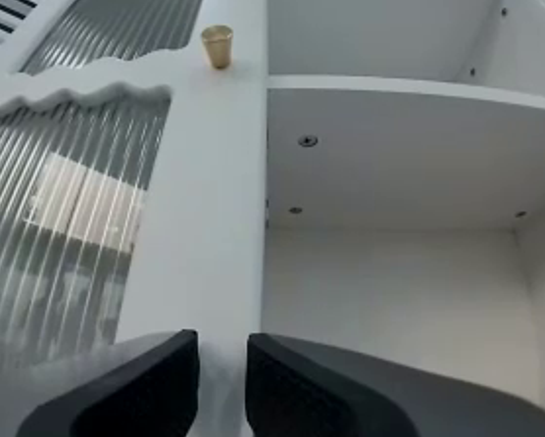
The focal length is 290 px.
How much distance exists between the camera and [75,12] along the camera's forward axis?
231 mm

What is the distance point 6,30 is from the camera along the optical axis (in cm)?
134.3

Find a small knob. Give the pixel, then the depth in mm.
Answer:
(218, 48), 155 mm

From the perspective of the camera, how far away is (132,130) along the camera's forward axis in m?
0.16

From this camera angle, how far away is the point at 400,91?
0.18 m

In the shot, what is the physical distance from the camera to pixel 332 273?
0.37m

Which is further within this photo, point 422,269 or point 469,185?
point 422,269

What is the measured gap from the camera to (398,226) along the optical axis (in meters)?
0.36

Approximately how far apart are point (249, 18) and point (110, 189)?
0.521ft

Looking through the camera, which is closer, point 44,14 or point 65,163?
point 65,163

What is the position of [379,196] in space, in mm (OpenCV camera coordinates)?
(110, -21, 302)

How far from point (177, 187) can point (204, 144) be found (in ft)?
0.09

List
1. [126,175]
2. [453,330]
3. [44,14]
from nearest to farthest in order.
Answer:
1. [126,175]
2. [44,14]
3. [453,330]

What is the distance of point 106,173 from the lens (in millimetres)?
149

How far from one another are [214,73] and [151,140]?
57 mm

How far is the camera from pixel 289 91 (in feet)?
0.60

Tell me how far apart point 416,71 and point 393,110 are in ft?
1.35

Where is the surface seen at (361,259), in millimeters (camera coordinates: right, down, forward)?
(113, 53, 378)
